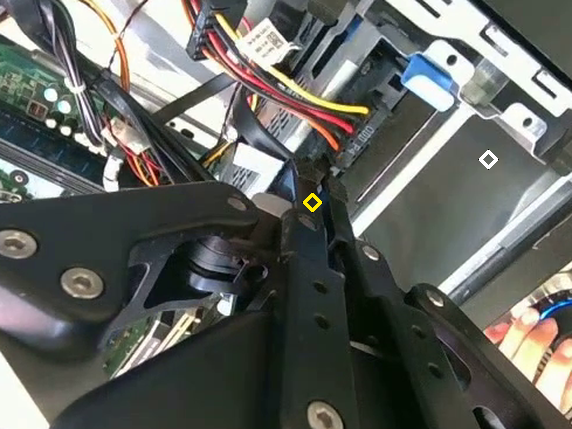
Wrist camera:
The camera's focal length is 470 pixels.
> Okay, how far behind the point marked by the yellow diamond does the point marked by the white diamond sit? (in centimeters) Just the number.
8.2
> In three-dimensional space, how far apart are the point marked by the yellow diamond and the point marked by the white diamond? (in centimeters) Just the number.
12.1
